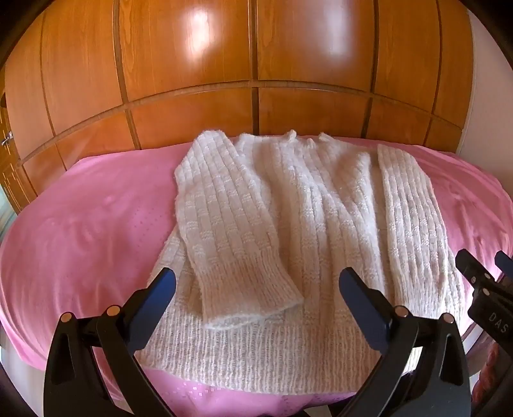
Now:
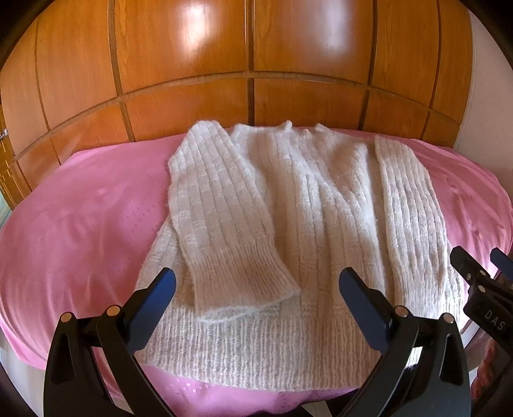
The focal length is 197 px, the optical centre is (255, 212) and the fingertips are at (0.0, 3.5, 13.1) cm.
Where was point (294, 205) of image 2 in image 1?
[298, 217]
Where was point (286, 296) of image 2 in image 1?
[290, 305]
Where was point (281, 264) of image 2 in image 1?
[285, 274]
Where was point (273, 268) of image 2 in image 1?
[278, 278]
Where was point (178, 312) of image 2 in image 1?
[186, 320]
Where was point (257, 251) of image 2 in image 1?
[262, 262]
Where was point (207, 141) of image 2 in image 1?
[213, 152]
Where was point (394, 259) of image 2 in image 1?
[395, 268]
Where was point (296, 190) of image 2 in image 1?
[300, 201]
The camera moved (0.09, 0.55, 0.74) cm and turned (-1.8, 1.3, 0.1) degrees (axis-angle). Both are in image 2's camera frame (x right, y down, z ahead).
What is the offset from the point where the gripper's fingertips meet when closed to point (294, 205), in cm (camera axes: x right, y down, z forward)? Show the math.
In image 1: (298, 217)
Lens distortion: small
With the camera's turn undone = (298, 217) rotated by (1.8, -1.3, -0.1) degrees = (293, 211)
Disparity in y = 211 - 205 = 6 px, too small to triangulate
Depth ≈ 19.4 cm
Right of the camera ≈ 4.0 cm
Down from the camera ≈ -0.7 cm
Offset = (right, down, depth) - fingertips = (4.0, -0.7, 19.4) - (0.0, 3.5, 13.1) = (4.0, -4.2, 6.3) cm
Between the fingers? no
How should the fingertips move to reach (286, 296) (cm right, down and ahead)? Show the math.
In image 1: (290, 305)
Lens distortion: small
With the camera's turn undone = (290, 305) rotated by (1.8, -1.3, -0.1) degrees = (285, 297)
Disparity in x = 285 - 286 = -1 px, too small to triangulate
Depth ≈ 13.8 cm
Right of the camera ≈ 2.4 cm
Down from the camera ≈ 6.3 cm
Offset = (right, down, depth) - fingertips = (2.4, 6.3, 13.8) - (0.0, 3.5, 13.1) = (2.4, 2.8, 0.7) cm
Between the fingers? no
